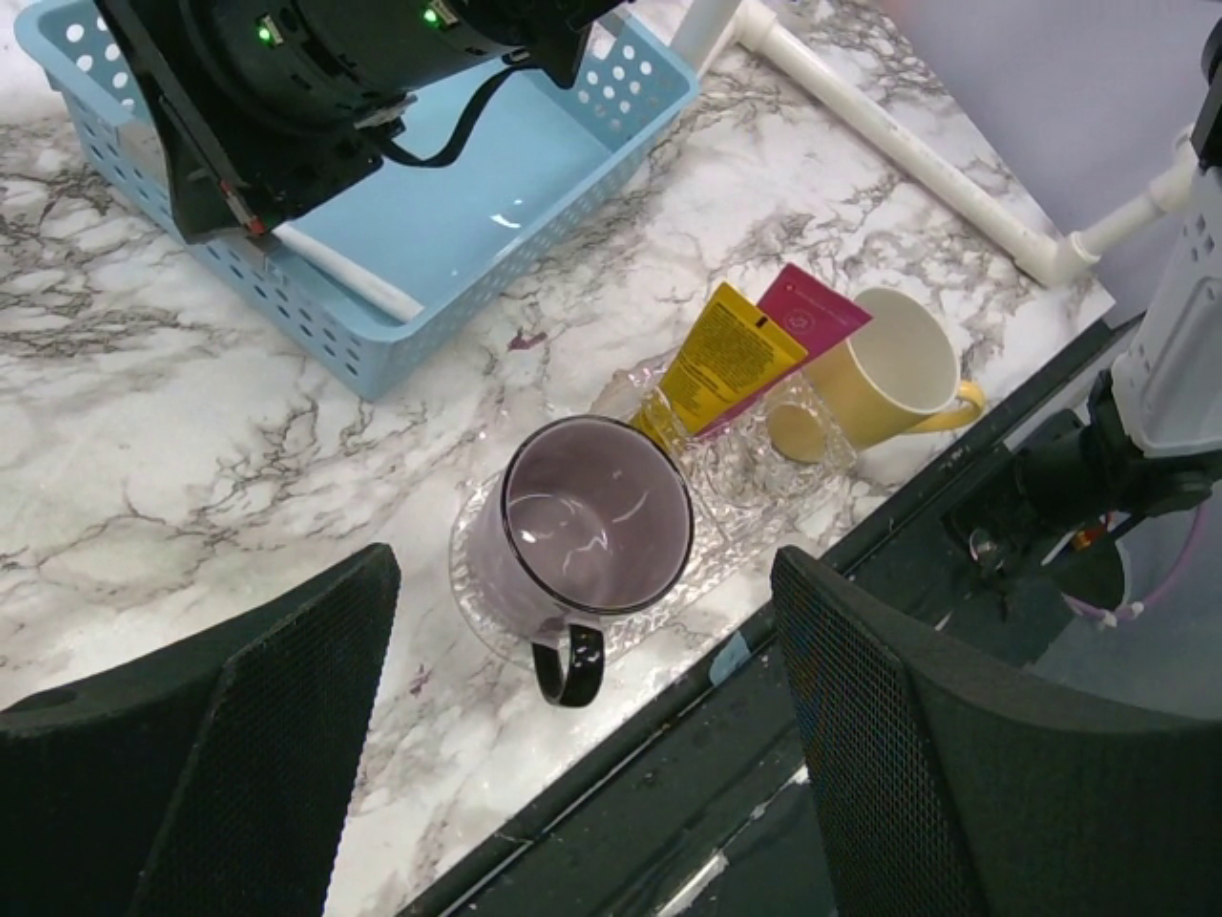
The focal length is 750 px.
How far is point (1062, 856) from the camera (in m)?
0.057
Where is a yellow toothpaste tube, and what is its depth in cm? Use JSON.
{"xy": [736, 352], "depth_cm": 32.5}
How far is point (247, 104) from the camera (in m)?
0.232
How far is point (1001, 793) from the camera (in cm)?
6.0
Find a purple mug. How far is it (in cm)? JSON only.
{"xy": [583, 530], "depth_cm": 39.9}
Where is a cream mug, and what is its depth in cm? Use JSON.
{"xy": [875, 409], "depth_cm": 40.1}
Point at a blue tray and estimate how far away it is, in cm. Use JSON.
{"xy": [451, 234], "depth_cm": 45.3}
